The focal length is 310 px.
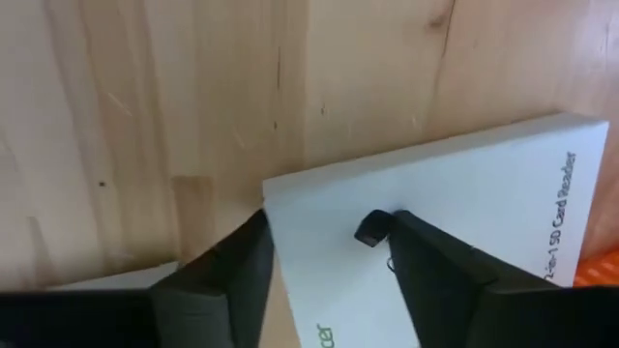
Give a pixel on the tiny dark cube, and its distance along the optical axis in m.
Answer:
(370, 232), 0.100 m

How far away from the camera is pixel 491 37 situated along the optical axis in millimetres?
99

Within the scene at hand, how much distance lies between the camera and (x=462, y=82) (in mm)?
104

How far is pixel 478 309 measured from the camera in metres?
0.06

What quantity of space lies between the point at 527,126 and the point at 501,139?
1.6 cm

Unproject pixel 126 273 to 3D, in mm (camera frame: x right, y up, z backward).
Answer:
(-68, -37, -116)

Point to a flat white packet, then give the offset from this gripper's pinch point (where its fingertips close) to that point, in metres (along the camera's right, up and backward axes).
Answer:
(455, 202), offset (0.038, 0.009, 0.006)

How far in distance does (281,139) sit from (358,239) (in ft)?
0.13

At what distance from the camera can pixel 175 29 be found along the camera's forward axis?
3.46 inches

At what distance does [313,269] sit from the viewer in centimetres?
10.4

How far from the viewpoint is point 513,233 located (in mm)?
111

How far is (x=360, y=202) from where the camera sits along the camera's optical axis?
3.86 inches

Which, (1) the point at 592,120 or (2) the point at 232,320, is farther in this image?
(1) the point at 592,120

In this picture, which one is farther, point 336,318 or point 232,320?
point 336,318

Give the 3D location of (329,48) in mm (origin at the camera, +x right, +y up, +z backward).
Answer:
(6, 38, -95)

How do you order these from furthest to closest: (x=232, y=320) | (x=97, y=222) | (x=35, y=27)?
(x=97, y=222) > (x=35, y=27) > (x=232, y=320)

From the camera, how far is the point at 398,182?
0.321 feet

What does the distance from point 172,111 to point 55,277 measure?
7.9 cm

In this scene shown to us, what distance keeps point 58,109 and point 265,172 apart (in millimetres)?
64
